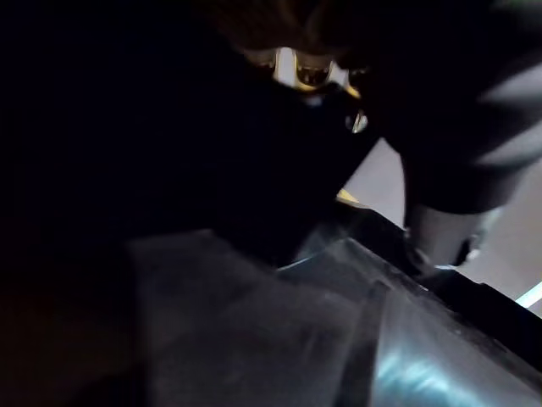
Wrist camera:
Give the depth of pixel column 230, row 302 relative to the camera. Answer in mm. roughly 78 millimeters
Find the depth of pixel column 294, row 333. Answer in mm. roughly 75 millimeters
Between pixel column 294, row 333 and pixel column 78, row 315, how far is it in mm? roughly 58 millimeters
Does pixel column 389, row 227 appear closer to the camera than pixel column 78, row 315 in this picture? True or false? false
Between pixel column 464, row 259 and pixel column 194, row 337, what's the distance in mm? roughly 83 millimeters
Estimate how far from the lens pixel column 464, row 259 is. Answer in mm. roughly 82 millimeters
Please compare pixel column 340, row 230 and pixel column 194, row 337 and say which is nearer to the camera. pixel column 194, row 337
